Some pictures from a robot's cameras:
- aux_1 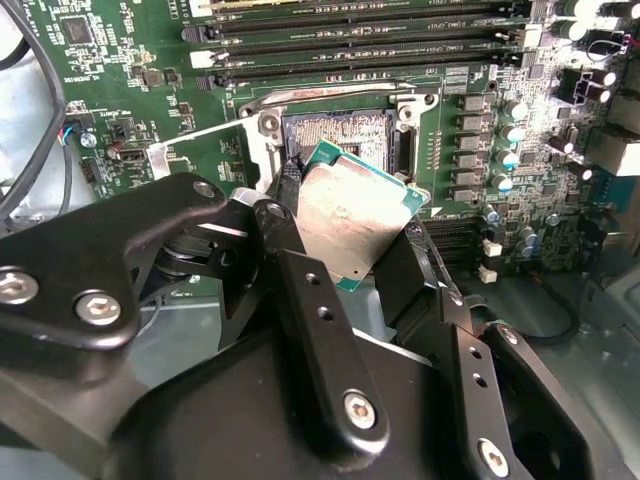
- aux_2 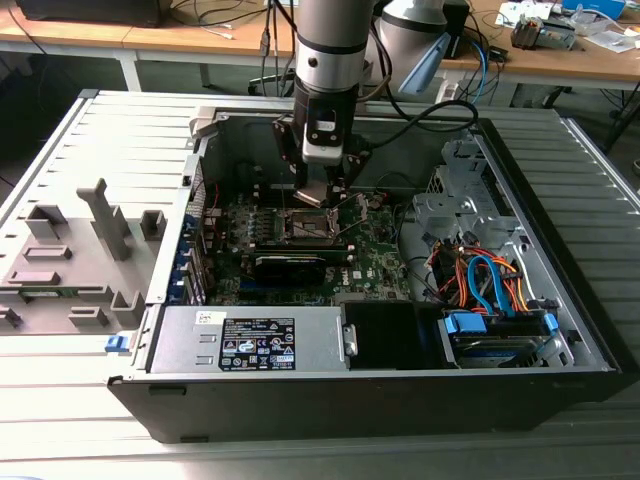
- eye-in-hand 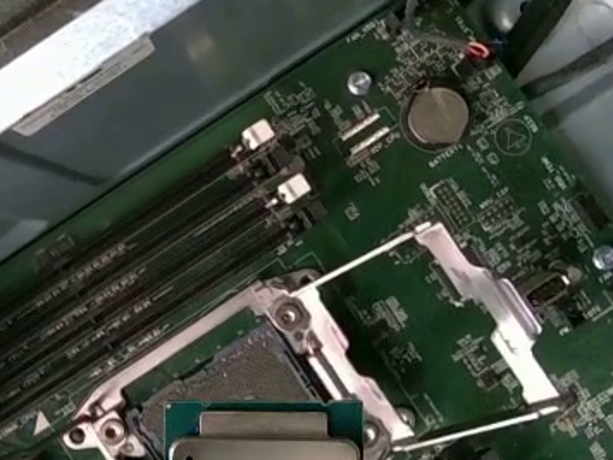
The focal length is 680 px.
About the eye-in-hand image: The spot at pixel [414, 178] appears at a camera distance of 0.236 m.
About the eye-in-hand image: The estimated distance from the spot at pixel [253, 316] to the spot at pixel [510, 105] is 0.112 m.
